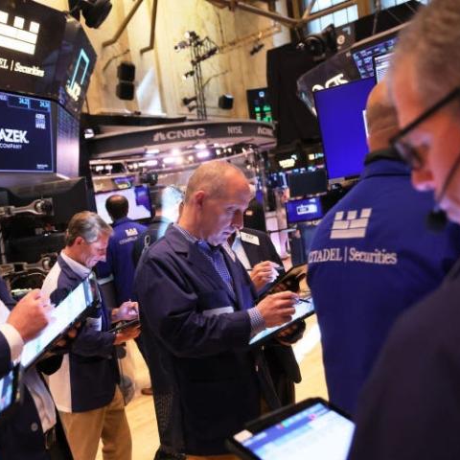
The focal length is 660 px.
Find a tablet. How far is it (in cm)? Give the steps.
Pixel: (59, 322)
Endpoints: (22, 366), (90, 284)
Apparent span = √((90 - 22)² + (366 - 284)²) = 107 px
Physical span ≈ 25.5 cm
Distance = focal length × physical span / apparent span = 660 × 25.5 / 107 = 157.3 cm
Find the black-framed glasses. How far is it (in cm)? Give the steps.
Pixel: (407, 147)
Endpoints: (401, 156), (457, 86)
Apparent span = √((457 - 401)² + (156 - 86)²) = 90 px
Physical span ≈ 10.1 cm
Distance = focal length × physical span / apparent span = 660 × 10.1 / 90 = 74.1 cm
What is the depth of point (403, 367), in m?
0.597
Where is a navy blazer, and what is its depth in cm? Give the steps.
Pixel: (198, 341)
Endpoints: (172, 226), (223, 452)
Apparent span = √((223 - 172)² + (452 - 226)²) = 232 px
Physical span ≈ 63.7 cm
Distance = focal length × physical span / apparent span = 660 × 63.7 / 232 = 181.2 cm
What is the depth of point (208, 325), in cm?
175.2
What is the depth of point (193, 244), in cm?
190.6
